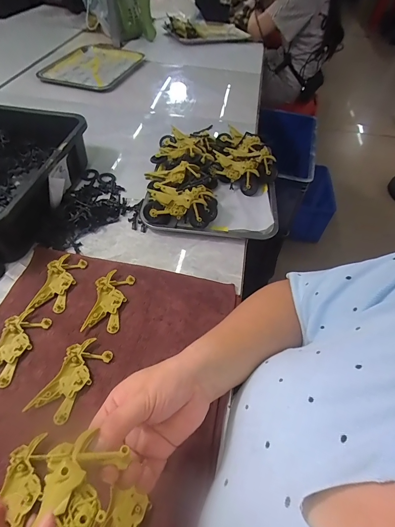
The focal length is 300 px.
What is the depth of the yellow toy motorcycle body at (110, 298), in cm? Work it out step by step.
Opposite edges: (133, 276), (80, 332)
Actual size ≈ 11.5 cm
Size in the image = √((133 - 80)² + (332 - 276)²) = 77 px
Distance from the camera = focal length × actual size / size in the image = 300 × 11.5 / 77 = 44.8 cm
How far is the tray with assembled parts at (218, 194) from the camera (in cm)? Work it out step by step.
Opposite edges: (145, 174), (277, 174)
Actual size ≈ 27.8 cm
Size in the image = 277 - 145 = 132 px
Distance from the camera = focal length × actual size / size in the image = 300 × 27.8 / 132 = 63.2 cm
